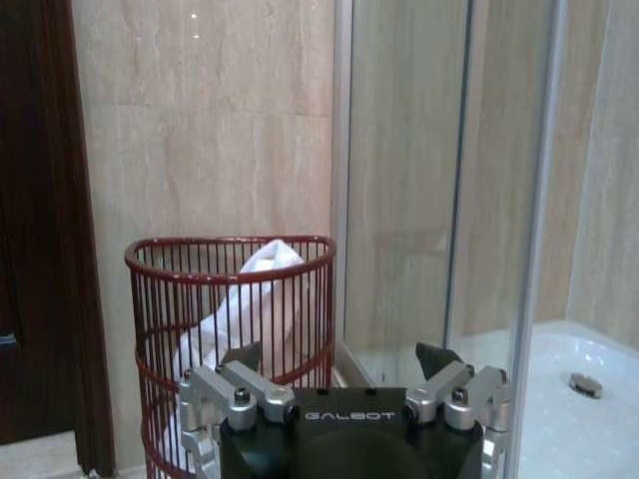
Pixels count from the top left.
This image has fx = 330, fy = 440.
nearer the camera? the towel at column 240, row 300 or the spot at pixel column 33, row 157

towel at column 240, row 300

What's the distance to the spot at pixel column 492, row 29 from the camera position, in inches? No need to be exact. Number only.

14

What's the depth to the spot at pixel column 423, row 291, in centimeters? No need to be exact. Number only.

47

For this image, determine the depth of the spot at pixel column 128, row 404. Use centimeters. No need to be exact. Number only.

68

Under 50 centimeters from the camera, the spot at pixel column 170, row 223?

No

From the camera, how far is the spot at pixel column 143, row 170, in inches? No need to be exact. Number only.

25

